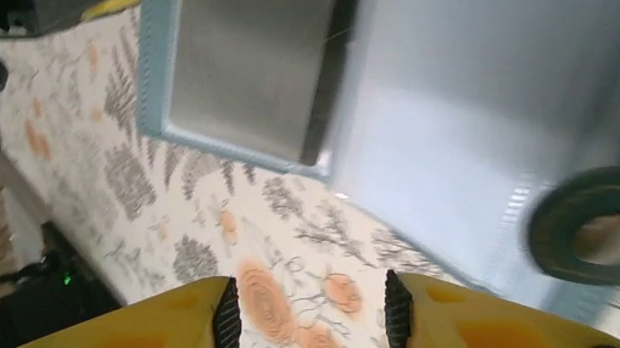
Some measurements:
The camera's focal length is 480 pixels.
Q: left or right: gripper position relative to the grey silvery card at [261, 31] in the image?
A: right
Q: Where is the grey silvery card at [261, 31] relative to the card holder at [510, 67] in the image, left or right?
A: left
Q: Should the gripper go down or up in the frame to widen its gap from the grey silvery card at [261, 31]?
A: down
